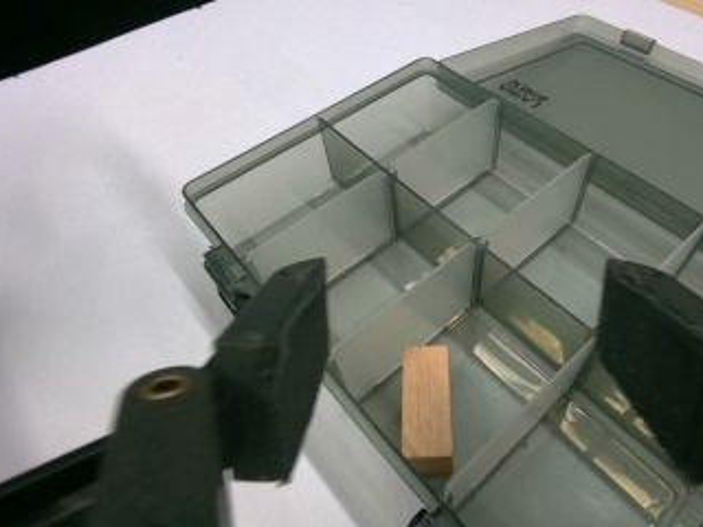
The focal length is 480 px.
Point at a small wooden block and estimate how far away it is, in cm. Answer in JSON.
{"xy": [425, 385], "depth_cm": 14.9}
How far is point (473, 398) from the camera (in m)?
0.171
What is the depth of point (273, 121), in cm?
27.0
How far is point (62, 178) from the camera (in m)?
0.248
